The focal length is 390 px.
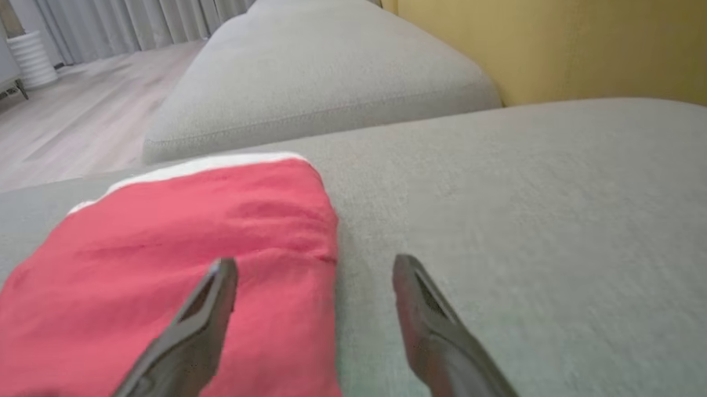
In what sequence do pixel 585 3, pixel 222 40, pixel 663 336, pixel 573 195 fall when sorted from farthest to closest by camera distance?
pixel 222 40 → pixel 585 3 → pixel 573 195 → pixel 663 336

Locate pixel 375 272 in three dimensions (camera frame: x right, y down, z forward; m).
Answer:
(0.011, 0.039, 0.202)

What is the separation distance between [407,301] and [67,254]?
6.46 inches

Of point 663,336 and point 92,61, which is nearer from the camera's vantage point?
point 663,336

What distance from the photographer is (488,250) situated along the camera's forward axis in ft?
0.692

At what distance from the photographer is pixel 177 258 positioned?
0.512ft

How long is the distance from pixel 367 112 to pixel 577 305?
1.452 feet

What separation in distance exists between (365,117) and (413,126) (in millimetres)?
207

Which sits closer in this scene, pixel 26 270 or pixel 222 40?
pixel 26 270

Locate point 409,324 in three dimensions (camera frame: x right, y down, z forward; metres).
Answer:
(0.013, 0.029, 0.088)

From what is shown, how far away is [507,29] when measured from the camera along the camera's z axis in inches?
24.42

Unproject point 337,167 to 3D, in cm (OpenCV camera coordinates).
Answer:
(-1.3, -2.4, 31.0)

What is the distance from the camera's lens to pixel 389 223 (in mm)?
236

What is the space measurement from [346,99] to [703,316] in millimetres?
479

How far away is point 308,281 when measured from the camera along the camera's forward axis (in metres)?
0.148

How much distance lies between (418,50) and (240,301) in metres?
0.632

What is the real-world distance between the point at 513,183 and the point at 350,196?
0.106 metres

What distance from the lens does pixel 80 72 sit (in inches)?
117.41

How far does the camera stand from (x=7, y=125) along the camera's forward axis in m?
1.980

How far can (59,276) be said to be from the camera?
0.156 meters

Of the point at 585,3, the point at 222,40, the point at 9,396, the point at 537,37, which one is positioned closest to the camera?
the point at 9,396

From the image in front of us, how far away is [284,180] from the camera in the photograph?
20.1 cm

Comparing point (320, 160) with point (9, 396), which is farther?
point (320, 160)
